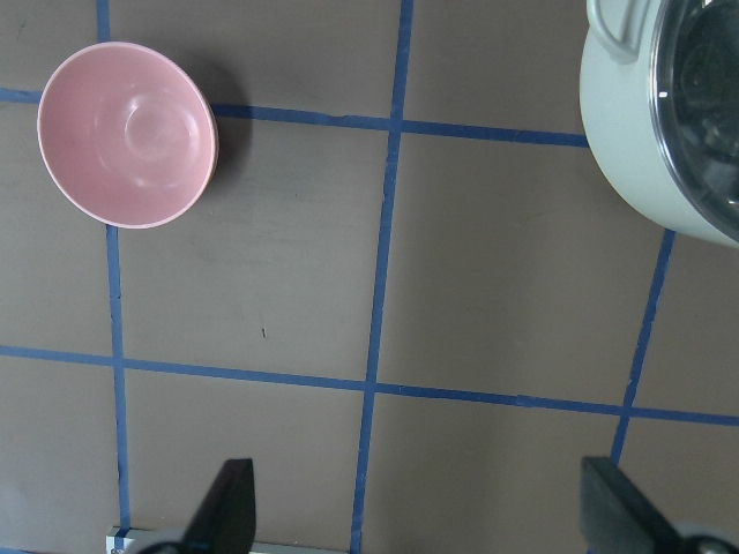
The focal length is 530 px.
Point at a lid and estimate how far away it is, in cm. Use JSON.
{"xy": [684, 37], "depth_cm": 31.0}
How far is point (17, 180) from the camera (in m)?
0.47
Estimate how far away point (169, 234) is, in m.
0.47
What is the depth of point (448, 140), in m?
0.44
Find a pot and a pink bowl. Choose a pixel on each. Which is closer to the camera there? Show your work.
Pot: at (661, 58), depth ≈ 30.1 cm
Pink bowl: at (129, 137), depth ≈ 43.6 cm
Comparison: 30.1 < 43.6
Closer to the camera: pot
